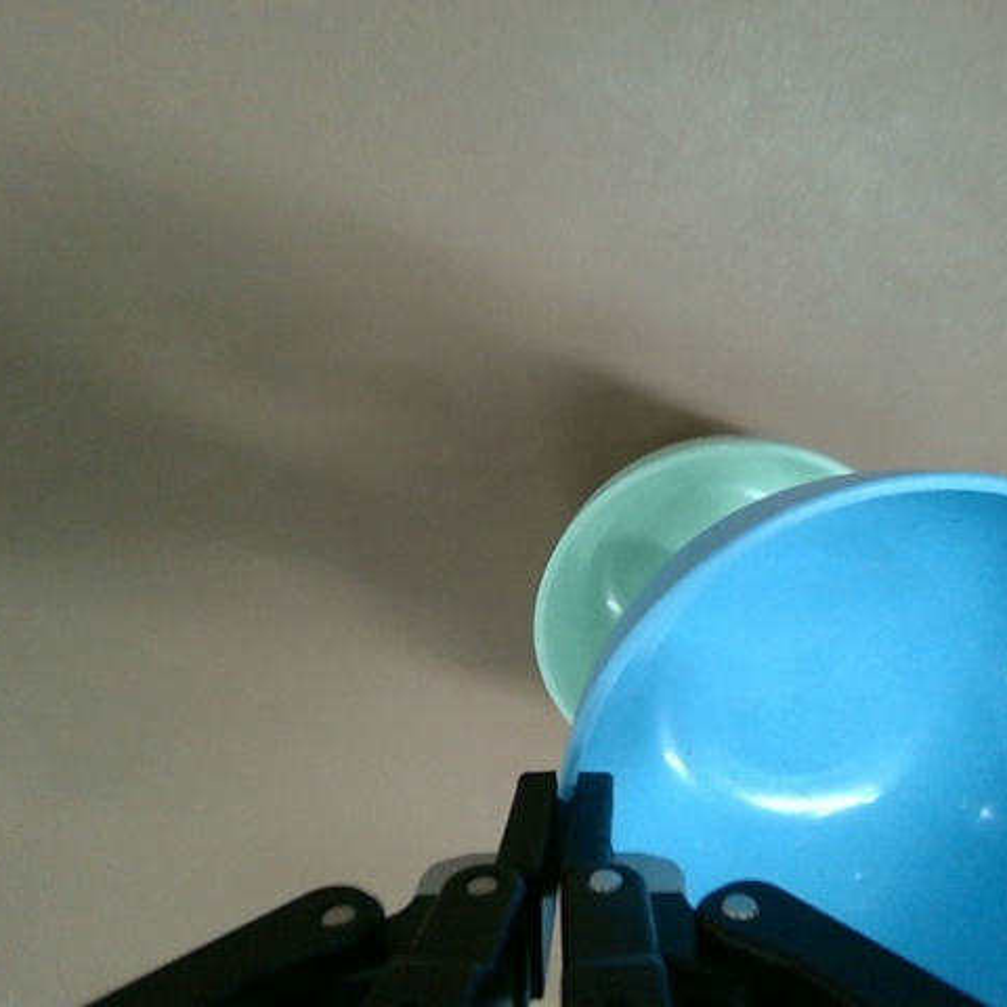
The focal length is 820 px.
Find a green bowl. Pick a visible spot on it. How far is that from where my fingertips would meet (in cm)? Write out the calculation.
Where the fingertips would meet: at (566, 820), depth ≈ 16.4 cm
Green bowl: at (622, 577), depth ≈ 30.3 cm
Ahead = object depth − fingertip depth = 30.3 − 16.4 = 13.9 cm
Right of the fingertips ≈ 1.2 cm
Down from the fingertips ≈ -3.8 cm
Distance = √(ahead² + right² + down²) = √(13.9² + 1.2² + (-3.8)²) = 14.5 cm
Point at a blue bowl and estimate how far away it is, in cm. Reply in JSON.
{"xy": [926, 716], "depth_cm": 19.3}
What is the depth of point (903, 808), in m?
0.195
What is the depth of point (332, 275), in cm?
28.0
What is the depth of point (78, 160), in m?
0.261
